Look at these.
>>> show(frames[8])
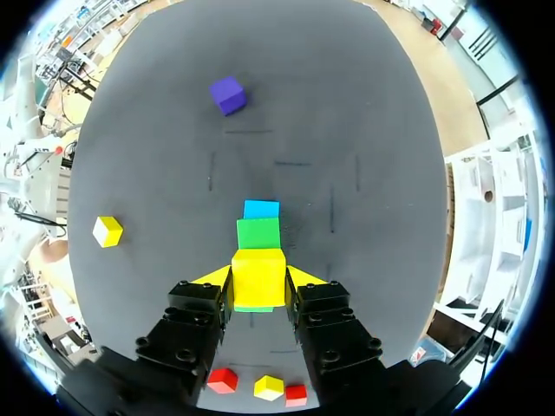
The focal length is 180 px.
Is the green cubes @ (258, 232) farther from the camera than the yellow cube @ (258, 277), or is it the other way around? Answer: The green cubes
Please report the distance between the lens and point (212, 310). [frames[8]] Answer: 6.4cm
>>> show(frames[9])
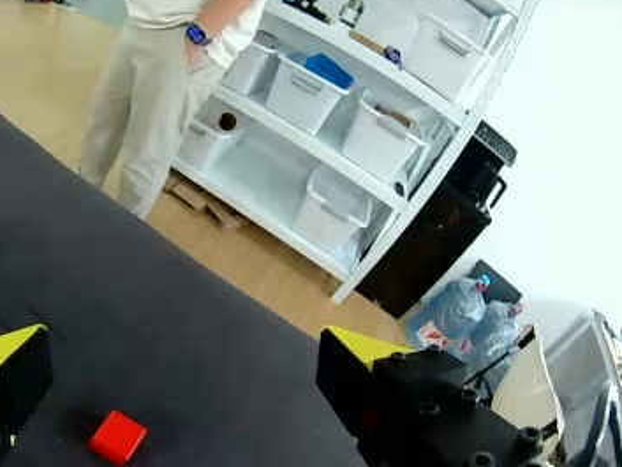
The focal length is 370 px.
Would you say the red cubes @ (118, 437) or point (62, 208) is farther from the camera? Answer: Point (62, 208)
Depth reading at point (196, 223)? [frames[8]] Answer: 18.9cm
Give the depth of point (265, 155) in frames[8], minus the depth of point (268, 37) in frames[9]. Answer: -128.3cm
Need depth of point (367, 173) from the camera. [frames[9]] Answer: 142.6cm
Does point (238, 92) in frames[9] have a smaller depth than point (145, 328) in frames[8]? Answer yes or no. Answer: No
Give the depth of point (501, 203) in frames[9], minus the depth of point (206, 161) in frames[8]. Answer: 148.8cm
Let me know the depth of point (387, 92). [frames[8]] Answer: 19.3cm
